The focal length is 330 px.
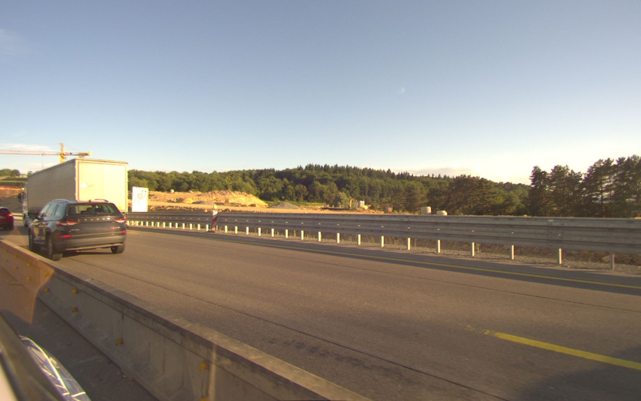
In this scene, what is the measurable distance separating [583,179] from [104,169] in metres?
89.2

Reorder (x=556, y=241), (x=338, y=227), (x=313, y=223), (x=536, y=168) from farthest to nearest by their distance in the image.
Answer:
(x=536, y=168)
(x=313, y=223)
(x=338, y=227)
(x=556, y=241)

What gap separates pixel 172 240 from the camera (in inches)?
564

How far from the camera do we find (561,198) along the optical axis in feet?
242

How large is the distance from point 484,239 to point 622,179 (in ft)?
255

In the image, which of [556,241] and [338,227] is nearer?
[556,241]

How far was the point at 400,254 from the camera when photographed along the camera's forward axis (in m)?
9.55

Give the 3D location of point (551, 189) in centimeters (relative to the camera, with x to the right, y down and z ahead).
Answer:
(5458, -224, 7710)

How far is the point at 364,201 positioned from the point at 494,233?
167ft

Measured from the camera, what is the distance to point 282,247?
1143cm

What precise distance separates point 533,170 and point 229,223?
3324 inches

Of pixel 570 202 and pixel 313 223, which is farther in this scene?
pixel 570 202

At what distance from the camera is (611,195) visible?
6841cm

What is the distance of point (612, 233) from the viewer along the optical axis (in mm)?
7297

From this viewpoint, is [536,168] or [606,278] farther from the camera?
[536,168]

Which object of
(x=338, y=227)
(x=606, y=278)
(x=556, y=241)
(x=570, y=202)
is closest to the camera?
(x=606, y=278)

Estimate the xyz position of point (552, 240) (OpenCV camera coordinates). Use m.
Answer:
(5.75, 0.96, 8.08)

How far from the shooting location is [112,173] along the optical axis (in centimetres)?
1768

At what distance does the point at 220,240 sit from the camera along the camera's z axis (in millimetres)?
14156

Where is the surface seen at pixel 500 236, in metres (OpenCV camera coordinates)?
(4.92, 0.96, 8.86)

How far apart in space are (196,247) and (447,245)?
435 inches

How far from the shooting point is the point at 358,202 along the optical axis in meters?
59.6

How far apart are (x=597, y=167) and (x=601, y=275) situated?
3346 inches
